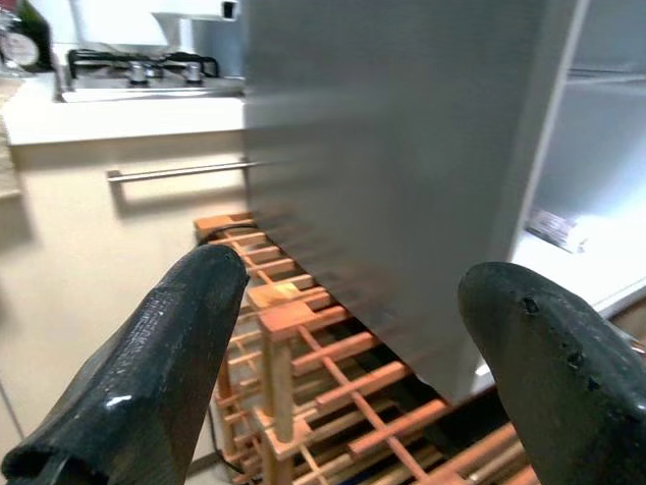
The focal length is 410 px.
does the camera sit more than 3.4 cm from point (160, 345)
Yes
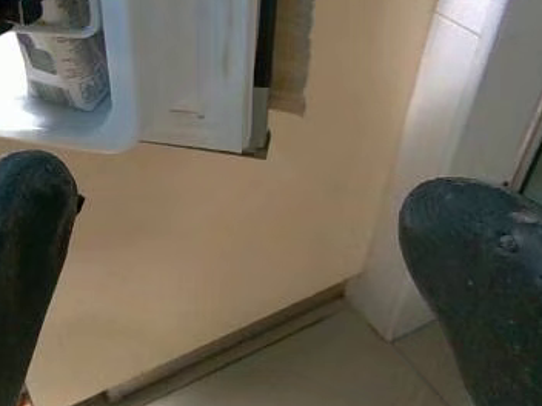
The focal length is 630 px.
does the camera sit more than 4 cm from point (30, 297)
Yes
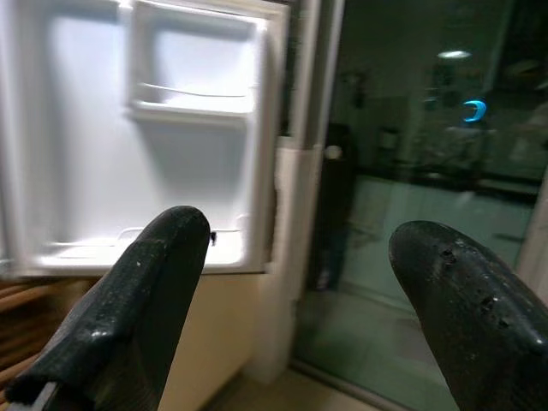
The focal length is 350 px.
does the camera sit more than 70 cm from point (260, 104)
No
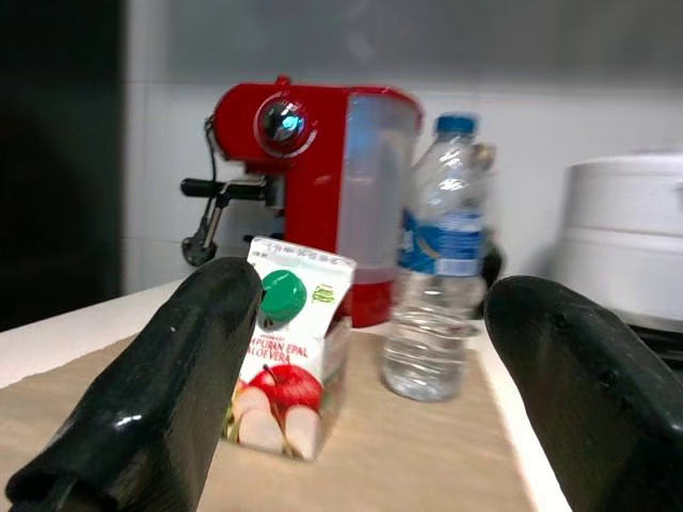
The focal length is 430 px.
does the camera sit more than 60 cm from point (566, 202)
No
